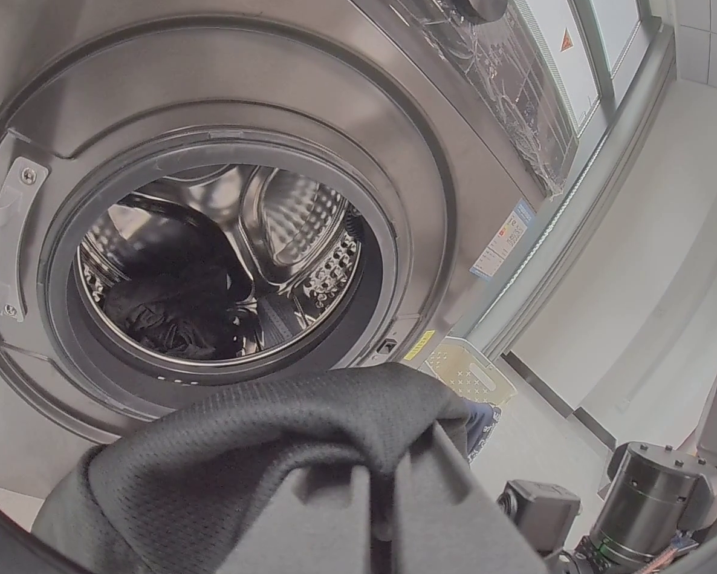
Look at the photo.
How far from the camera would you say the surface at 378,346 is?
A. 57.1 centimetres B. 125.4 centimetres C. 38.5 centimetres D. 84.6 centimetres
C

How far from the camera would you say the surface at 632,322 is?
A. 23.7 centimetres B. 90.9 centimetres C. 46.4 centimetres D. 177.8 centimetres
D

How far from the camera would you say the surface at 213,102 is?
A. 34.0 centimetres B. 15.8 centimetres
B

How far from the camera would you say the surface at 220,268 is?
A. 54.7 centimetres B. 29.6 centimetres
A

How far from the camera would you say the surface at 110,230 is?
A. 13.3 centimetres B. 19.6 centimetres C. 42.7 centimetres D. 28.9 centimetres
C

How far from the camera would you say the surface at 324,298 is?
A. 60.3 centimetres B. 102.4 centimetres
A

